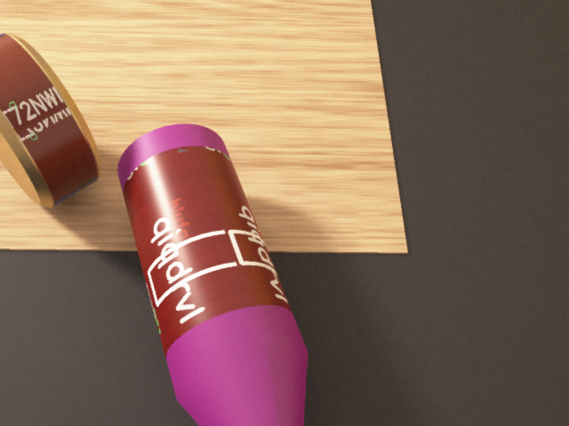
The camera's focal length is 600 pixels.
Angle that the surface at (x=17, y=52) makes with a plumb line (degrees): 87°
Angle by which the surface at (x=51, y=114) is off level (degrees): 46°
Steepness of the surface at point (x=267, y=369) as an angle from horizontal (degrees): 29°
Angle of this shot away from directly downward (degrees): 34°
